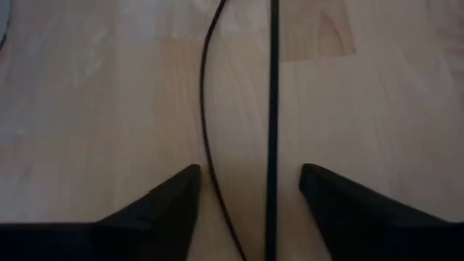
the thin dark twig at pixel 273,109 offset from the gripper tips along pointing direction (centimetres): 0.7
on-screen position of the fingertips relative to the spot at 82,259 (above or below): above
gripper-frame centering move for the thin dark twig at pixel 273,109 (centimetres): right: 0.8, up: 2.9
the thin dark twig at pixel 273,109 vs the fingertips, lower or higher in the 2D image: higher
